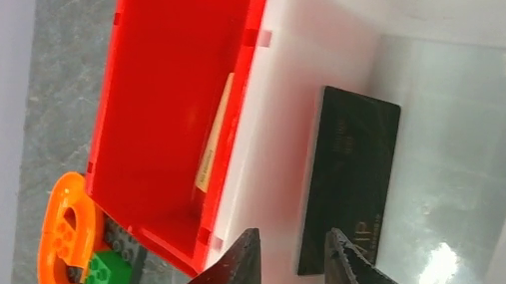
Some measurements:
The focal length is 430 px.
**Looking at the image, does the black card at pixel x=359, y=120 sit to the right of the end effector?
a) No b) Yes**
b)

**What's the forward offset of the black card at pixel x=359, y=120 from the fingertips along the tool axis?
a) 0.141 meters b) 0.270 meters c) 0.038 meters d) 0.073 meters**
d)

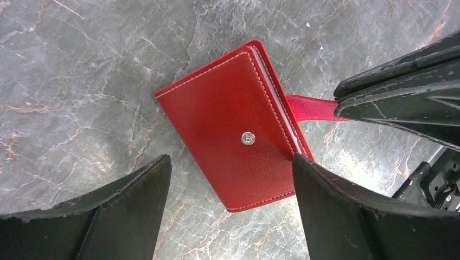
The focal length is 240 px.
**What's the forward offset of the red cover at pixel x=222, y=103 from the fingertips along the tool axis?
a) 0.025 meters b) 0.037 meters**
a)

